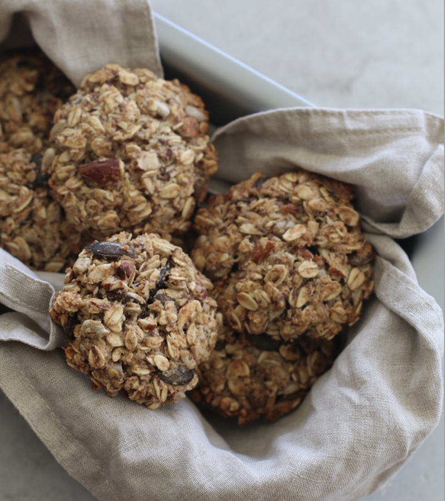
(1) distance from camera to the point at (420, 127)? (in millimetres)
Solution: Depth: 313 mm.
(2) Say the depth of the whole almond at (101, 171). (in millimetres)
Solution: It's about 298 mm away.
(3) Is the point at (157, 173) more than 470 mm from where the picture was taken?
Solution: no
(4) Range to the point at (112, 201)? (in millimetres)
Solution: It's 300 mm away.
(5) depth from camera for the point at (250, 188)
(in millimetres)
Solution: Roughly 324 mm.
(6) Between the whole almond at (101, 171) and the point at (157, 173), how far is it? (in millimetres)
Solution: My estimate is 23 mm.
